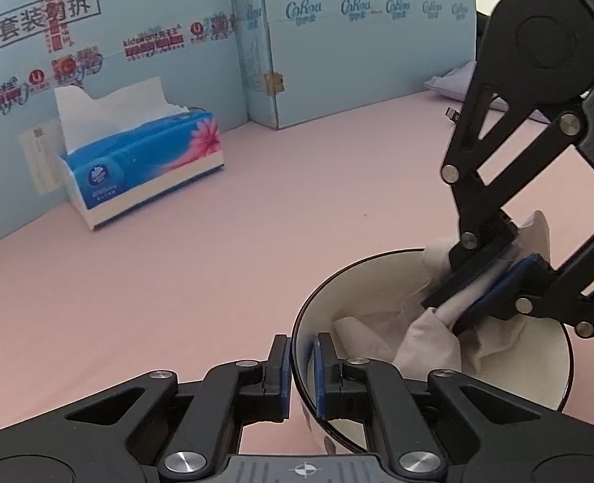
Q1. Find how much deeper pixel (166, 246) is than the white bowl near (541, 349) in this image.
A1. about 159 mm

Q2. Find how much deeper the blue tissue box near (141, 168) is than pixel (541, 243) in this image.
A2. about 198 mm

Q3. Find how much deeper pixel (511, 214) is than pixel (186, 298) in this image.
A3. about 45 mm

Q4. Find how much deeper pixel (431, 172) is than pixel (106, 403) in this image.
A4. about 286 mm

